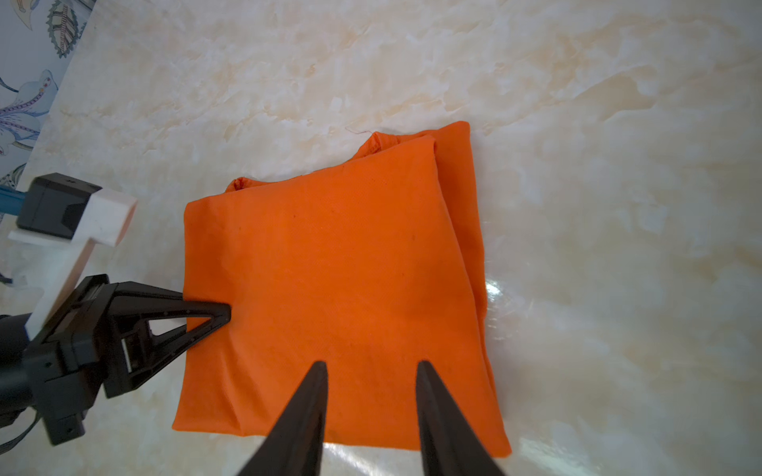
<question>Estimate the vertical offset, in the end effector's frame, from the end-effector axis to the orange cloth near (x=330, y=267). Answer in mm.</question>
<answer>down by 27</answer>
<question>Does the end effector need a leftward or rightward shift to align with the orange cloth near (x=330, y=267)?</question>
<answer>left</answer>
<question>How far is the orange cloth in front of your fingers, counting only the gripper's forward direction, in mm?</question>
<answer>108</answer>
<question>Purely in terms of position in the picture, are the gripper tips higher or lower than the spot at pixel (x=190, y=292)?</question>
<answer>lower</answer>
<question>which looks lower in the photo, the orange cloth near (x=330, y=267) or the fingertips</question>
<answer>the fingertips</answer>
